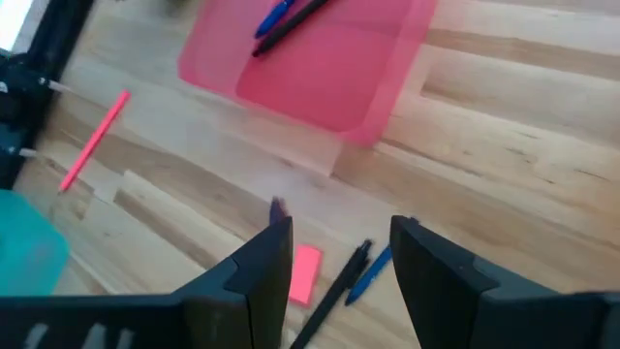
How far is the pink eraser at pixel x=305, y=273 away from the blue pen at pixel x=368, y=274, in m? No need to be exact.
0.05 m.
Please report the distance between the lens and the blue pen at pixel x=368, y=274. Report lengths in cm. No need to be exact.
25 cm.
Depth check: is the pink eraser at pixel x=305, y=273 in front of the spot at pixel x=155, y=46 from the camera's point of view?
Yep.
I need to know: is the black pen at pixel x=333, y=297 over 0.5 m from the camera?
Nope.
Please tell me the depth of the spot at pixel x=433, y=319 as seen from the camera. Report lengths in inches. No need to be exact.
3 in.
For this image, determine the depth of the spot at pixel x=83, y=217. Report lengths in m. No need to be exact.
0.39 m.
